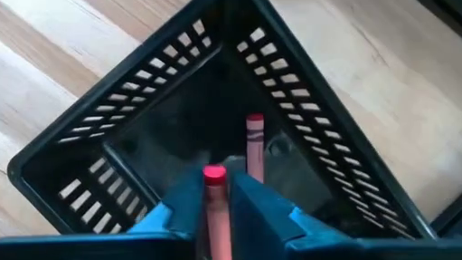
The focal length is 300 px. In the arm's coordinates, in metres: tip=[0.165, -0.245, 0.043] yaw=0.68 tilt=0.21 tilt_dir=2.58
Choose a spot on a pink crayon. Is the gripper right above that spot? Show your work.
Pink crayon: pixel (258, 170)
Spot straight below the gripper: (221, 148)
Gap right in the image ~ 0.020 m
Gap up in the image ~ -0.011 m
Image right, in the arm's axes = (cos(yaw), sin(yaw)) = (cos(0.68), sin(0.68)) = (0.778, 0.629)
Image up, in the arm's axes = (-sin(yaw), cos(yaw)) = (-0.629, 0.778)
Move = gap right * image right + gap up * image up = 0.020 * (0.778, 0.629) + (-0.011) * (-0.629, 0.778) = (0.022, 0.004) m
Goal = tip + move = (0.165, -0.245) + (0.022, 0.004) = (0.187, -0.241) m
Length of the move = sqrt(0.022**2 + 0.004**2) = 0.022 m
Lined up (within 0.02 m)? 0.022 >= 0.02, so no
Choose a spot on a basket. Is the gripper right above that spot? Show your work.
Basket: pixel (221, 67)
Spot straight below the gripper: (221, 148)
Gap right in the image ~ 0.000 m
Gap up in the image ~ 0.043 m
Image right, in the arm's axes = (cos(yaw), sin(yaw)) = (cos(0.68), sin(0.68)) = (0.778, 0.629)
Image up, in the arm's axes = (-sin(yaw), cos(yaw)) = (-0.629, 0.778)
Move = gap right * image right + gap up * image up = 0.000 * (0.778, 0.629) + 0.043 * (-0.629, 0.778) = (-0.027, 0.033) m
Goal = tip + move = (0.165, -0.245) + (-0.027, 0.033) = (0.138, -0.212) m
Length of the move = sqrt((-0.027)**2 + 0.033**2) = 0.043 m
Lined up (within 0.02 m)? 0.043 >= 0.02, so no
